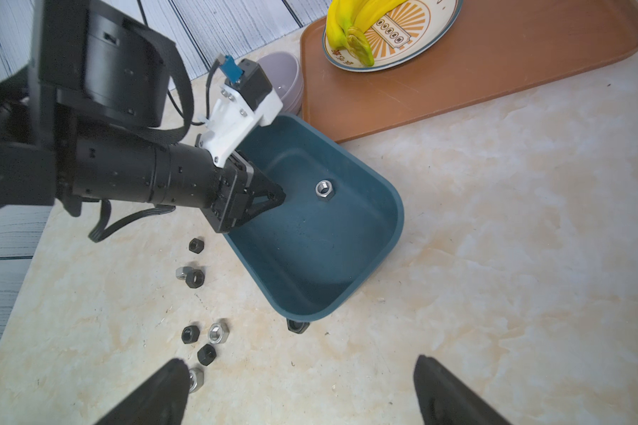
Q1. To spot the silver nut at <218, 333> near the end of an edge-to-edge sweep of the photo, should the sweep begin at the right or left edge? Answer in JSON.
A1. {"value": "right"}

Q2. Dragging the small dark nut at <197, 244> to the left in the image: toward the centre or away from the centre? Answer in JSON.
A2. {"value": "away from the centre"}

